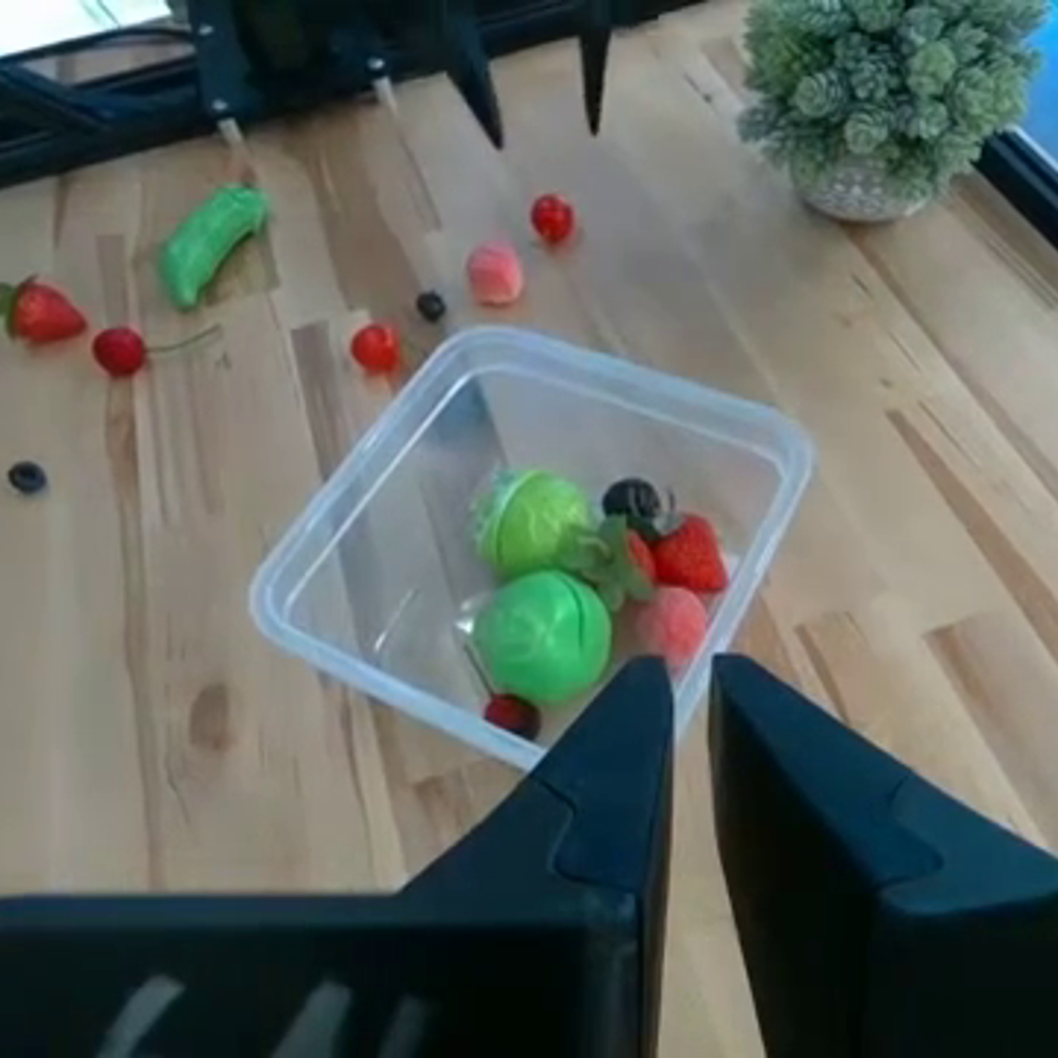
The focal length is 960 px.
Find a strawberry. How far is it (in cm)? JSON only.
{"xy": [42, 318], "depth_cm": 53.1}
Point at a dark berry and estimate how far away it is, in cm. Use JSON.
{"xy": [22, 474], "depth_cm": 47.9}
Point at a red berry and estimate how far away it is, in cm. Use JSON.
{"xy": [551, 216], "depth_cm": 54.4}
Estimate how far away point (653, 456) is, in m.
0.46
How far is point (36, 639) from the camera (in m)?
0.43
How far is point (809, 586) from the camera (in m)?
0.41
